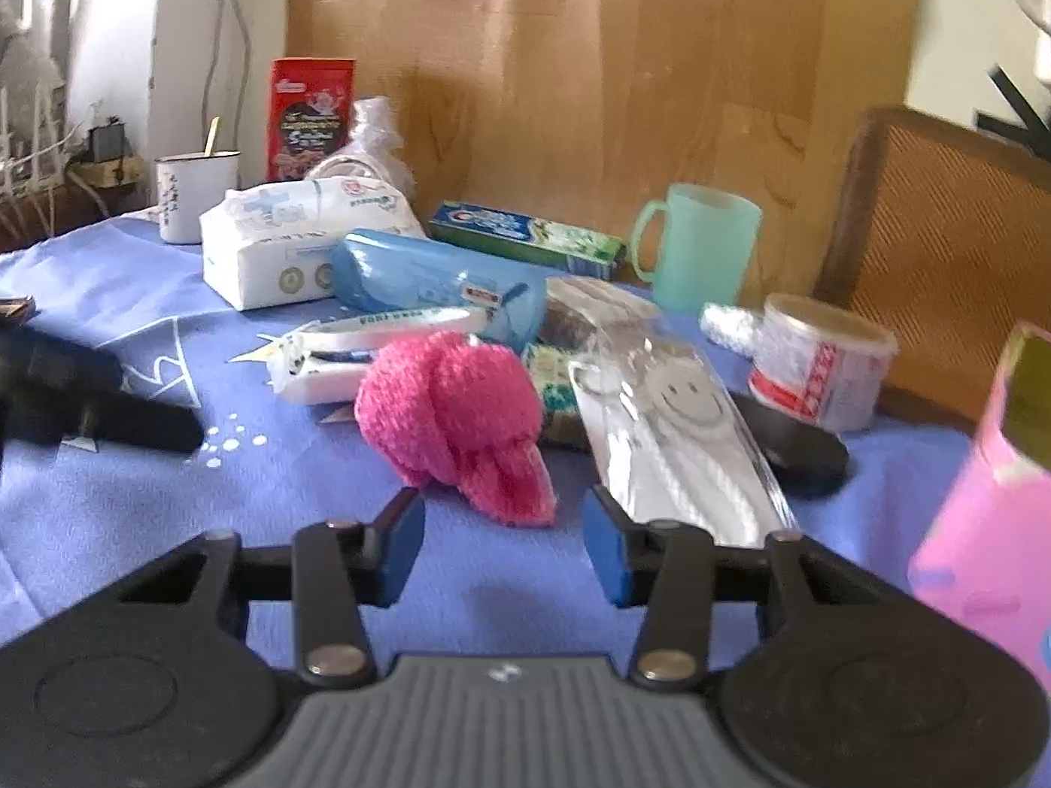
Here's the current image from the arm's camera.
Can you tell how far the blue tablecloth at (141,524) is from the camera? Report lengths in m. Approx. 0.164 m
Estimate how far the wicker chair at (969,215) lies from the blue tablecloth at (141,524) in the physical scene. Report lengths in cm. Approx. 60.6 cm
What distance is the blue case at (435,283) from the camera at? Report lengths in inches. Approx. 13.0 in
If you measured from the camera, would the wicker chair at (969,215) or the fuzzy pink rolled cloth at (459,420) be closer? The fuzzy pink rolled cloth
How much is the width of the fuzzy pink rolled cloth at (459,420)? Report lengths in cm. Approx. 6.5 cm
